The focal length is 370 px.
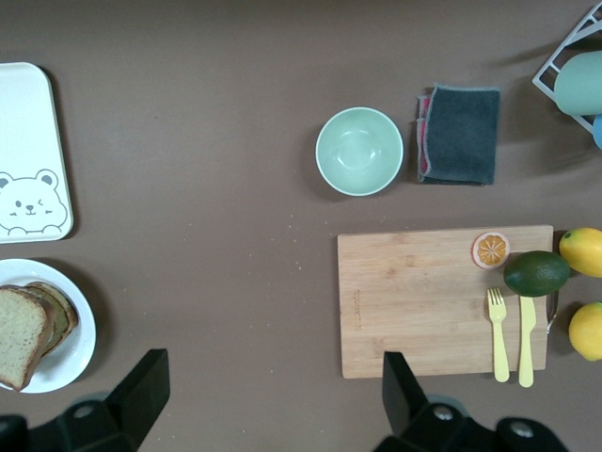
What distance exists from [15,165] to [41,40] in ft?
0.631

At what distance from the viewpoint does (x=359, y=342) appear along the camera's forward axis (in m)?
0.585

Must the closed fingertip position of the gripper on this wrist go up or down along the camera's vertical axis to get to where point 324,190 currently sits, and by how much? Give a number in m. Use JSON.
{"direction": "up", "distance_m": 0.117}

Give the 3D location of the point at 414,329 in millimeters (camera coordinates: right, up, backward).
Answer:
(177, -162, -580)

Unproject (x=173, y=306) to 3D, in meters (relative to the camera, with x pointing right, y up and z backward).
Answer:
(-0.214, -0.130, -0.598)

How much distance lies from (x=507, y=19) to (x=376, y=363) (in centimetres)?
55.4

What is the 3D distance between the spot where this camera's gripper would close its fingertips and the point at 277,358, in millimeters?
472

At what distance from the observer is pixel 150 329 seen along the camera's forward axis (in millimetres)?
606

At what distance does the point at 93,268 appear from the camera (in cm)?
59.2

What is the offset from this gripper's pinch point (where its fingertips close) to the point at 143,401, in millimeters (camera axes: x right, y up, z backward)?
(-45, -1, 38)

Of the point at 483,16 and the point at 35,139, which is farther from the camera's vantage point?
the point at 35,139

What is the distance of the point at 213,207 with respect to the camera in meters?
0.572

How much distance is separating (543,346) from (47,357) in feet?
2.672

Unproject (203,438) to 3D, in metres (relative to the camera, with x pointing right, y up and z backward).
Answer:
(-0.175, -0.370, -0.634)

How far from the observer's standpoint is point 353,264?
566 millimetres

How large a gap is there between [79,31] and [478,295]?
0.727m

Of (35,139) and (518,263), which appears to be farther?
(35,139)

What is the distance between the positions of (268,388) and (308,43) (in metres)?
0.553

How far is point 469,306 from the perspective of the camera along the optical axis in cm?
57.2

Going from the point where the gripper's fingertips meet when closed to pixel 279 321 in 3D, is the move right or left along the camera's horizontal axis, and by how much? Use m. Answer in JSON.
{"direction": "left", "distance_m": 0.028}

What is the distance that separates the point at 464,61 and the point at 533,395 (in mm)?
551

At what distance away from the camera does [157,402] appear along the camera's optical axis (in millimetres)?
139

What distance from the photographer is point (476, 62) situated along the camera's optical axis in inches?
20.87

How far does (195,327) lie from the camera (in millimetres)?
603
